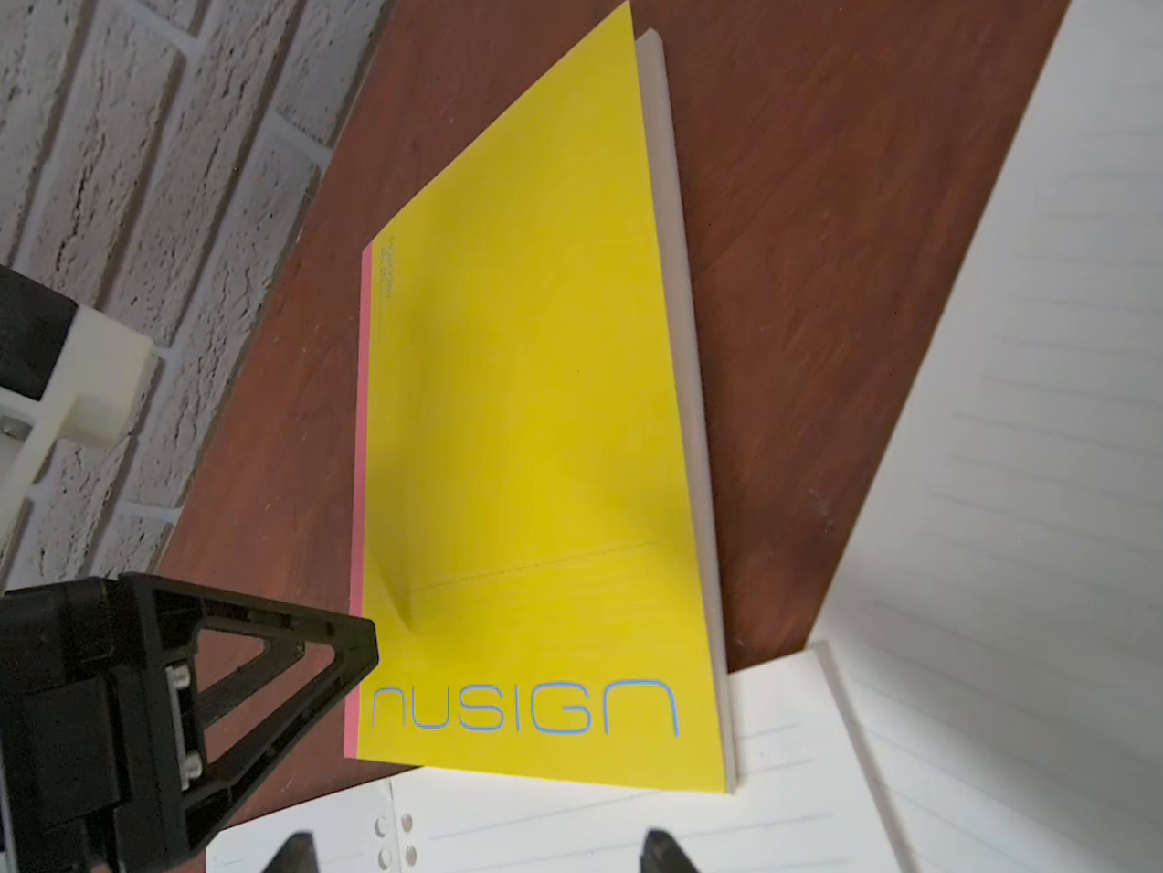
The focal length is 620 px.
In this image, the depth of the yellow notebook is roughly 0.196 meters.
